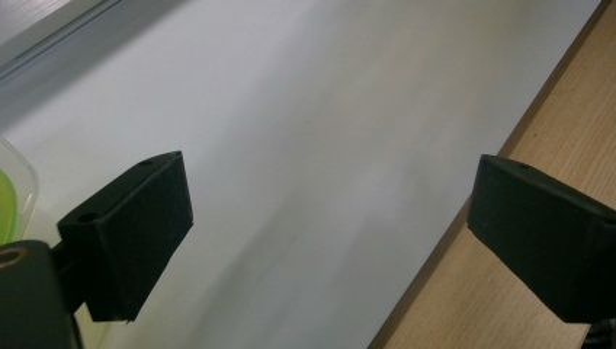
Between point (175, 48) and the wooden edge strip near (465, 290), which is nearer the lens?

The wooden edge strip near (465, 290).

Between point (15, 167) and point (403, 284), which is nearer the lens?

Point (403, 284).

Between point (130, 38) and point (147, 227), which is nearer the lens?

Point (147, 227).

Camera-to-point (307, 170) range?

5.7 inches.

